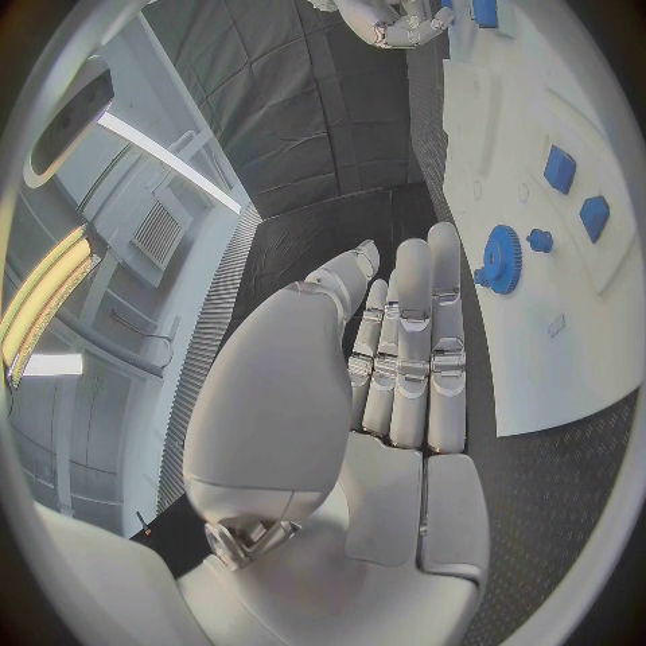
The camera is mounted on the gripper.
What distance separates the point at [408, 221] from the point at [181, 385]? (Unit: meters)
Approximately 1.71m.
How far into the scene is the point at [168, 283], counting from the camera? (Unit: meters)
The depth is 1.59m.
Check which of the point at [439, 141] and the point at [167, 259] is farther from the camera.
The point at [167, 259] is further.
what's the real distance the point at [167, 259] to the point at [193, 310]
(Unit: meters)
approx 0.62m
I need to know if the point at [193, 310] is closer than 3.2m to the camera.
Yes.
Estimate the distance that separates the point at [185, 257] and the point at [439, 141]. (Unit: meters)
roughly 2.36m
